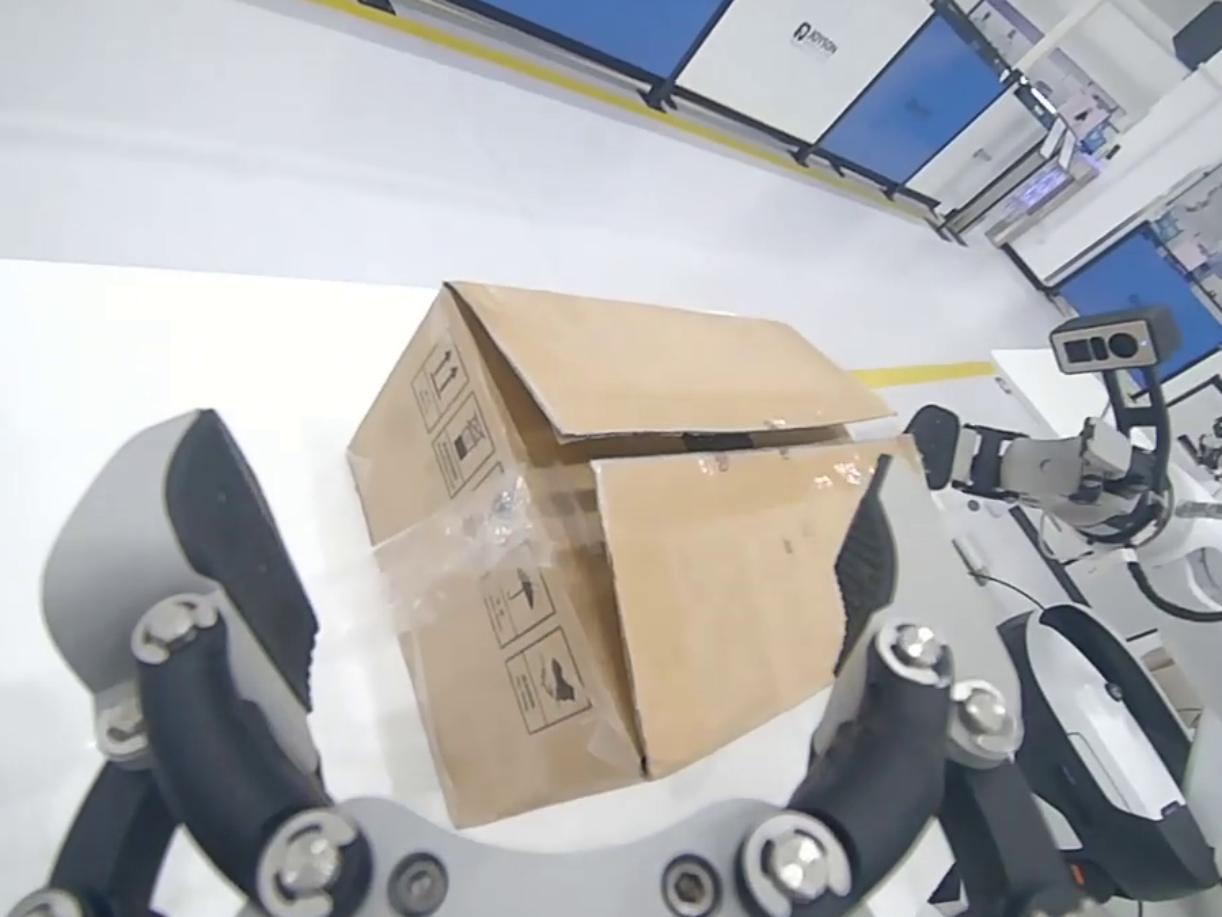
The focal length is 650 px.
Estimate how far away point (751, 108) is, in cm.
345.4
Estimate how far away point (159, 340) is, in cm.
40.0
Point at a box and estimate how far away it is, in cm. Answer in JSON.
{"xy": [611, 472], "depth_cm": 26.1}
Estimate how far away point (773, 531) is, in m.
0.318
